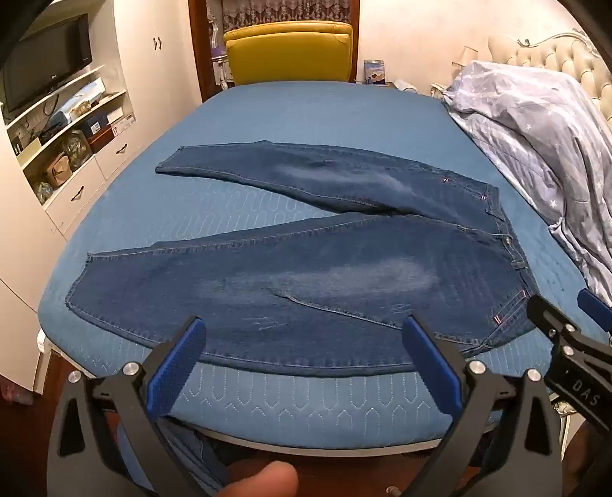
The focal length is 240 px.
From the viewpoint of this shot, is the surface at column 384, row 248 under 80 cm away?
yes

Distance to the bed at column 306, row 114 exceeds distance to the surface at column 210, row 422 by how much?
58.4 cm

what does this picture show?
a pair of blue jeans is laid out on a big blue bed in a bedroom, with two dark gripper arms with blue pads in front of it.

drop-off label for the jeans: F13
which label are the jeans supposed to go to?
label F13

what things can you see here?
there's a pair of jeans, a bed, a rumpled grey blanket, a yellow chair back, a tv, white cabinets with shelves, a lamp and two grippers.

